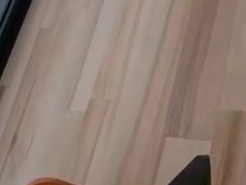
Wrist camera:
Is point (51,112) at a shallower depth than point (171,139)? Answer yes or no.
No
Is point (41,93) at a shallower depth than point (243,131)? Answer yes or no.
No
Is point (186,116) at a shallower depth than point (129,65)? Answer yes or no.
Yes
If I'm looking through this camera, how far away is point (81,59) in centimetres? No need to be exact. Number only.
37
